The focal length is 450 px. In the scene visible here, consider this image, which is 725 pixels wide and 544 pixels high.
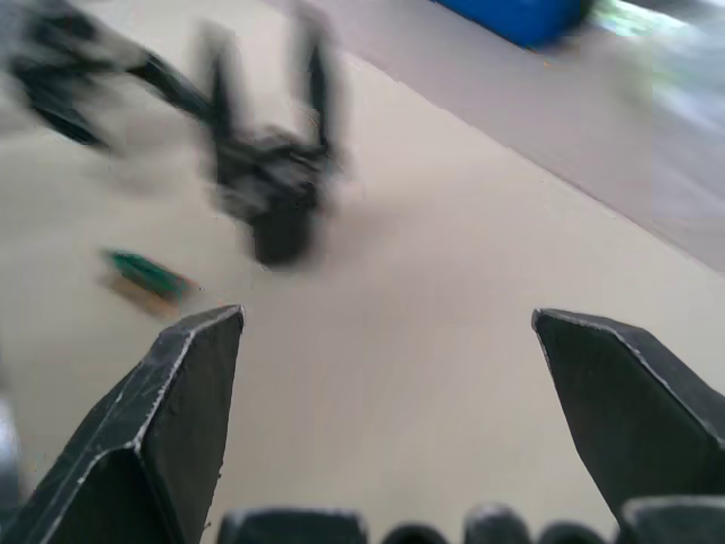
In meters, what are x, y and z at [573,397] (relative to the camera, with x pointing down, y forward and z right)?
(0.024, 0.087, 0.041)

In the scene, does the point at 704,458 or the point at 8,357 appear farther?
the point at 8,357

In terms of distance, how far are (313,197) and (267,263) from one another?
0.172 ft

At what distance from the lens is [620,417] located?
73 mm

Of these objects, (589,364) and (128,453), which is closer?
(128,453)

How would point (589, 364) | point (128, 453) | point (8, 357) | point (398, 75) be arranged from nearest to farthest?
point (128, 453) → point (589, 364) → point (8, 357) → point (398, 75)

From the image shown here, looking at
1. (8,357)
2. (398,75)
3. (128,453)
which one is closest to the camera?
(128,453)

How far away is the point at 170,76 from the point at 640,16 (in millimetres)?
651

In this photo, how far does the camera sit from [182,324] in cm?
8.1

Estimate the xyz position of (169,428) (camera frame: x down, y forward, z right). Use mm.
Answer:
(22, 63, -28)

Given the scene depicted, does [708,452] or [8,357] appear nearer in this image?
[708,452]

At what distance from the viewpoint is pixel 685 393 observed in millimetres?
62

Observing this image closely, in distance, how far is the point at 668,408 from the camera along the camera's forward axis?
6.3 cm

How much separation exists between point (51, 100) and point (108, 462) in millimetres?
330

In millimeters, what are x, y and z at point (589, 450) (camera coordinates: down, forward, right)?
(33, 82, 42)

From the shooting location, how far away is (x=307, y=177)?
25.0cm

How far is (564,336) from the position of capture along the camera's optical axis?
0.09 m

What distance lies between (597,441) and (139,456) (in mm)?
75

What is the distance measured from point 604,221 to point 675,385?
12.06 inches

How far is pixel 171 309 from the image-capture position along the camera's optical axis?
0.25 metres

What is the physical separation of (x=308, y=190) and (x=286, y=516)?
0.22 m

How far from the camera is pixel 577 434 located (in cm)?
8.6

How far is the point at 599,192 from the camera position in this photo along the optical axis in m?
0.36
